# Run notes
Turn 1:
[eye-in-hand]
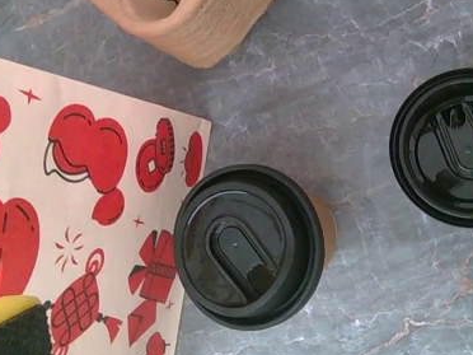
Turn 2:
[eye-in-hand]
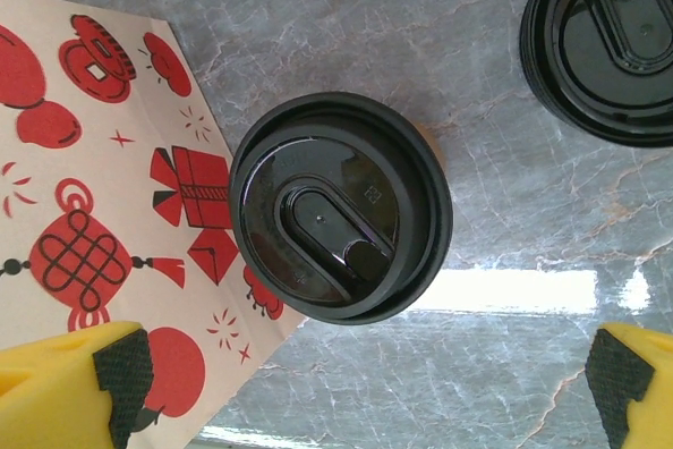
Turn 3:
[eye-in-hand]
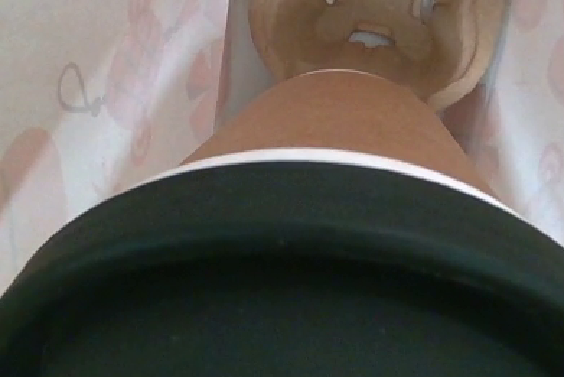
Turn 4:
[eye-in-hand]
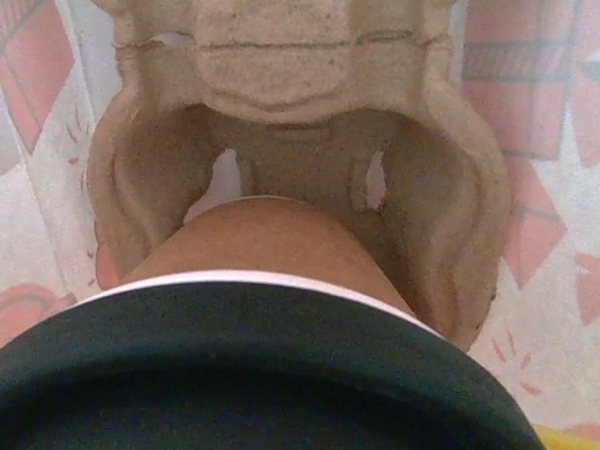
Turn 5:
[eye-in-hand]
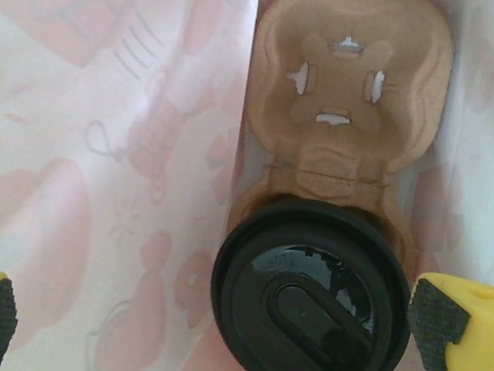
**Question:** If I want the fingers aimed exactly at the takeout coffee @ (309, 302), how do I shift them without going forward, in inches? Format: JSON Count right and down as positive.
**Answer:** {"right_in": 1.6, "down_in": 2.5}

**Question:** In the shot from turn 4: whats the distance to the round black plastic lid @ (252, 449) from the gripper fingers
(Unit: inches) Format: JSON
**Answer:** {"value_in": 1.6}

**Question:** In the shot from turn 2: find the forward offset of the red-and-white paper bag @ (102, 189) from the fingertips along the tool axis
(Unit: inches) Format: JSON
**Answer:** {"value_in": 3.9}

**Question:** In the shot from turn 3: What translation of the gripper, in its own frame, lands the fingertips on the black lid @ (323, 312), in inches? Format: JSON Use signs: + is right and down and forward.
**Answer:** {"right_in": 0.0, "down_in": -1.2, "forward_in": -1.1}

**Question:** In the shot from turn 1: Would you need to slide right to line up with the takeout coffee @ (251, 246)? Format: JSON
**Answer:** {"value": false}

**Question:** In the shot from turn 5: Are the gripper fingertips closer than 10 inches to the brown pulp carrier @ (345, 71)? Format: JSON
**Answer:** {"value": true}

